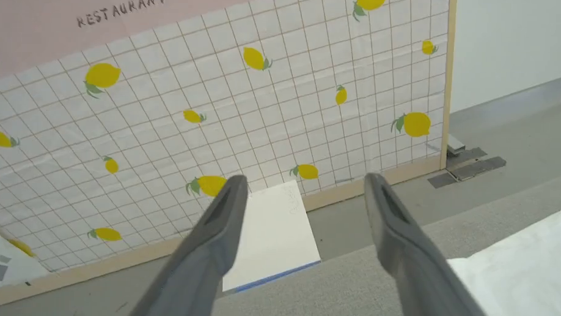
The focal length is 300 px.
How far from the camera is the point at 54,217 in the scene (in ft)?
2.661

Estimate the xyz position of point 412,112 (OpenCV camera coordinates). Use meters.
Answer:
(0.364, -0.127, 0.807)

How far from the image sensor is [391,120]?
2.655 ft

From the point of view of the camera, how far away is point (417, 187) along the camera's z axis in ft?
3.002

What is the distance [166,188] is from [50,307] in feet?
1.860

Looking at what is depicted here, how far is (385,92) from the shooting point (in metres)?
0.763

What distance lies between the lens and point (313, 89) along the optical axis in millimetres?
727

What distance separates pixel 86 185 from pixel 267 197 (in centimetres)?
46.5

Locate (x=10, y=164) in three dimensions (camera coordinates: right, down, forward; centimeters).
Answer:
(-63.3, 1.5, 70.8)

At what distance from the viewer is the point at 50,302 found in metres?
0.938

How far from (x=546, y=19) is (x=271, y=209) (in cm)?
106.1

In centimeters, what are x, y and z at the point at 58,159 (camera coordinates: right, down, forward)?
(-52.7, 0.4, 72.2)

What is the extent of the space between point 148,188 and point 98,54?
34.9 cm

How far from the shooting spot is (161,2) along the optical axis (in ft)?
1.910

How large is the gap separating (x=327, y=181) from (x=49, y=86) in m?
0.710

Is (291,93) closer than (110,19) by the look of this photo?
No

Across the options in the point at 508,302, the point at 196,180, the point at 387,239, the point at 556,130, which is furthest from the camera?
the point at 556,130

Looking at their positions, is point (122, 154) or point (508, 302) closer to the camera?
point (508, 302)

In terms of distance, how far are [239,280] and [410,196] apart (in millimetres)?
564

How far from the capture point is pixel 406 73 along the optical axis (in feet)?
2.431

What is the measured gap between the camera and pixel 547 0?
86.3 cm

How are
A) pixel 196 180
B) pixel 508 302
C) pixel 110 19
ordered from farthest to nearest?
pixel 196 180
pixel 110 19
pixel 508 302

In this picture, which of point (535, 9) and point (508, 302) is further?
point (535, 9)
